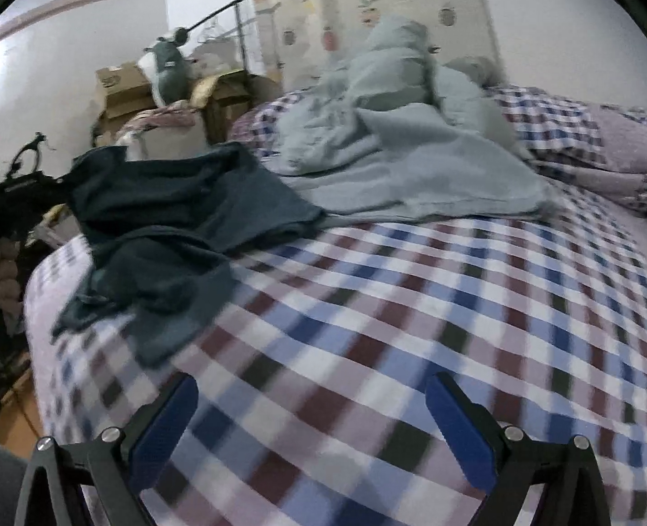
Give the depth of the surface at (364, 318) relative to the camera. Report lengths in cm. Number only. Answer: 20.6
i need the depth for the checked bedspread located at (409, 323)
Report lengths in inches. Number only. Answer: 7.7
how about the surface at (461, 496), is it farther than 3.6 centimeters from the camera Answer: yes
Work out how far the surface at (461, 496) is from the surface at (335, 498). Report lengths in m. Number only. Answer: 0.061
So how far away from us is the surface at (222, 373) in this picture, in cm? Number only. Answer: 16.7
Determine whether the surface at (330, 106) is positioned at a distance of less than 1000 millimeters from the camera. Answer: yes
